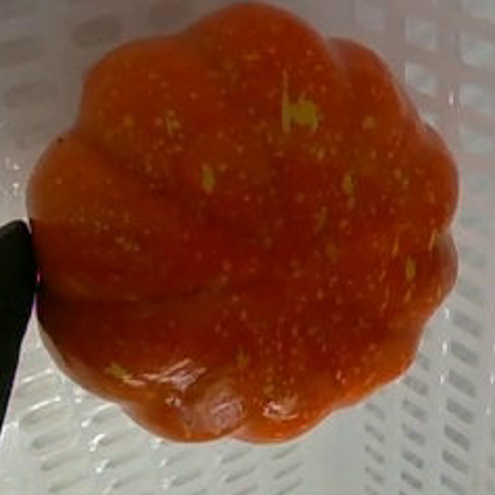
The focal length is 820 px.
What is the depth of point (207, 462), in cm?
23.4
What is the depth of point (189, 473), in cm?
23.2
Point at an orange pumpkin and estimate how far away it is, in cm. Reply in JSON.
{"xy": [243, 205], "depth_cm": 12.7}
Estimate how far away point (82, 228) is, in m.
0.128
